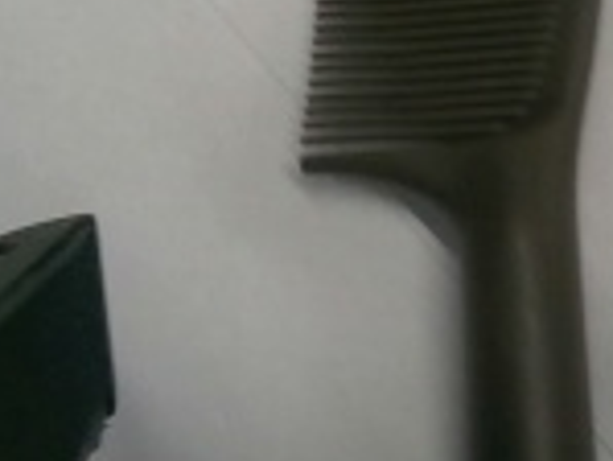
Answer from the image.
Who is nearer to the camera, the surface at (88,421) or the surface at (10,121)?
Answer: the surface at (88,421)
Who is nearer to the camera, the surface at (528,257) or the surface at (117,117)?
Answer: the surface at (528,257)
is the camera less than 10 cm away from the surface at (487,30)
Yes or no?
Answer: no
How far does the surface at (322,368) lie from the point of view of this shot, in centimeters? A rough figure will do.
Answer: 15 cm
